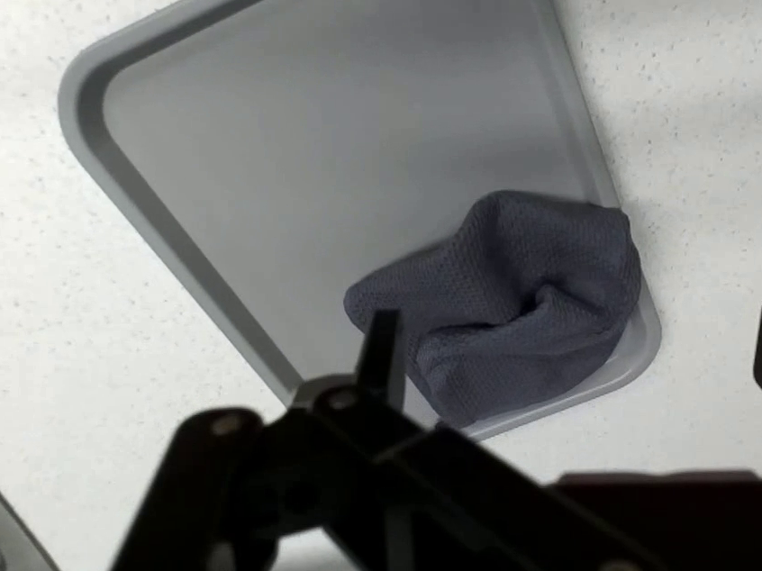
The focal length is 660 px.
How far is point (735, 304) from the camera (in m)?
0.537
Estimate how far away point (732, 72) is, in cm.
42.5
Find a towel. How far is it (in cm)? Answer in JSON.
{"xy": [523, 292], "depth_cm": 49.8}
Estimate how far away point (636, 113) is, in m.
0.436
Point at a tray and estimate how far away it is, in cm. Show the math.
Position in the image: (280, 139)
Endpoints: (149, 243), (562, 35)
Size in pixels = sqrt((562 - 149)^2 + (243 - 35)^2) = 462 px
Real size: about 29.7 cm
Depth = focal length * real size / size in pixels = 660 * 29.7 / 462 = 42.4 cm
